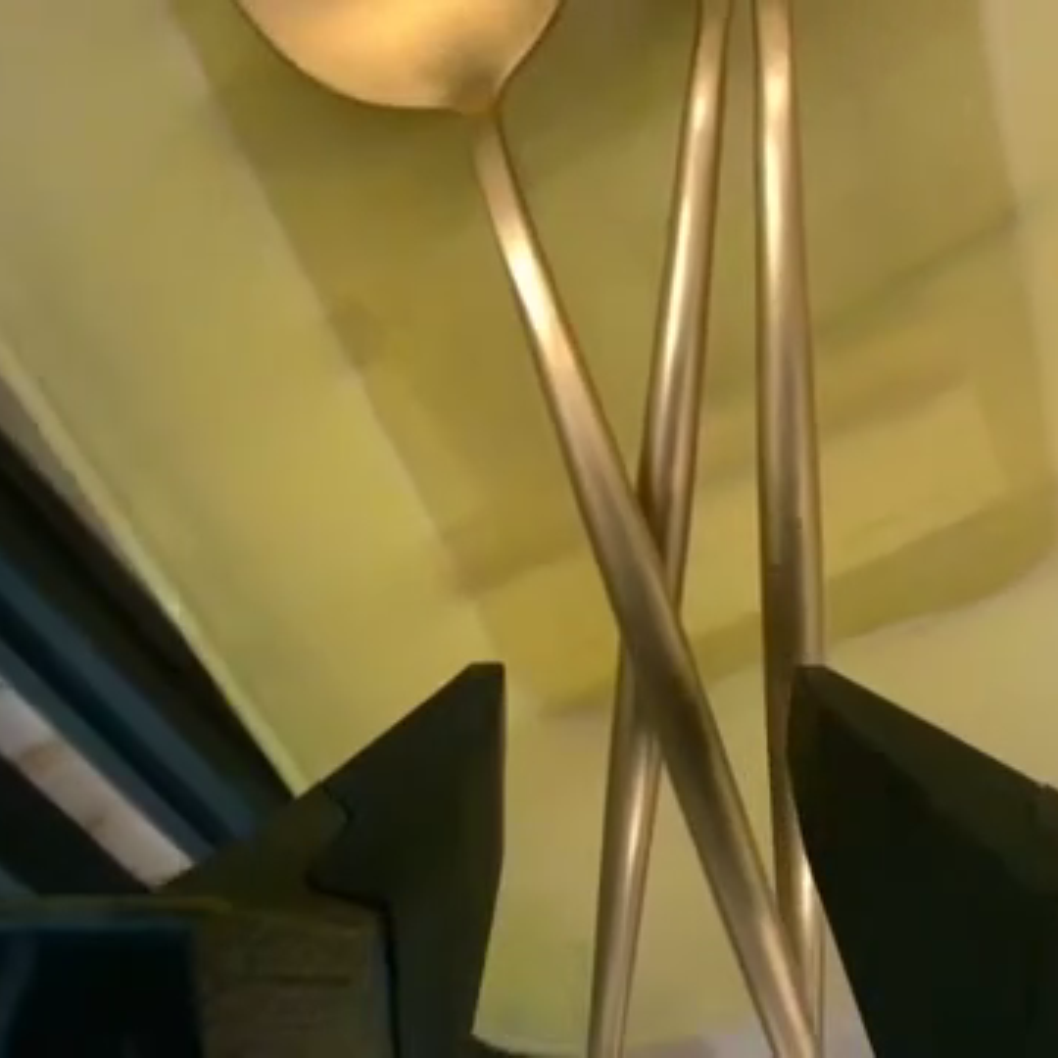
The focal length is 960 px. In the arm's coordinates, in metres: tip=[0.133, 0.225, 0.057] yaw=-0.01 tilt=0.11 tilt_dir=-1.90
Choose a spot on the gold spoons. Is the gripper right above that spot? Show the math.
Gold spoons: at (650, 559)
Going straight down, the gripper lands at: (649, 674)
Offset right in the image ≈ 0.000 m
Offset up in the image ≈ 0.011 m
Image right, in the arm's axes = (cos(yaw), sin(yaw)) = (cos(-0.01), sin(-0.01)) = (1.000, -0.010)
Image up, in the arm's axes = (-sin(yaw), cos(yaw)) = (0.010, 1.000)
Move = offset right × image right + offset up × image up = 0.000 × (1.000, -0.010) + 0.011 × (0.010, 1.000) = (0.000, 0.011) m
Goal = tip + move = (0.133, 0.225) + (0.000, 0.011) = (0.133, 0.236) m
Length of the move = √(0.000² + 0.011²) = 0.011 m
Lined up (within 0.02 m)? 0.011 < 0.02, so yes
